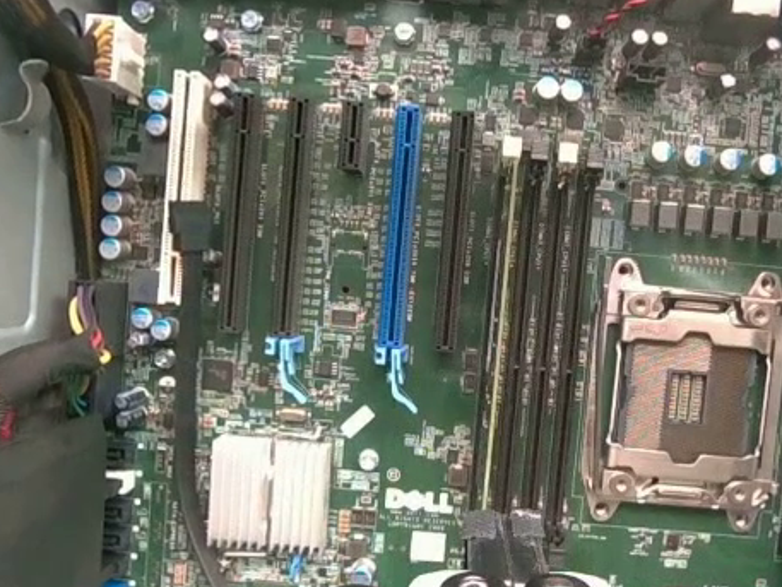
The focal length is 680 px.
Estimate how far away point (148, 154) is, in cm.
25.4
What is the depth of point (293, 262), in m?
0.252
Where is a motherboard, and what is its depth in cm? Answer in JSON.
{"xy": [531, 190], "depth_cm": 25.6}
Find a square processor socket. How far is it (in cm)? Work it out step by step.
Position in the image: (687, 361)
Endpoints: (675, 505), (693, 290)
Size in pixels = √((693 − 675)² + (505 − 290)²) = 216 px
Real size ≈ 8.4 cm
Distance = focal length × real size / size in pixels = 680 × 8.4 / 216 = 26.4 cm
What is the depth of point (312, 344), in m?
0.263
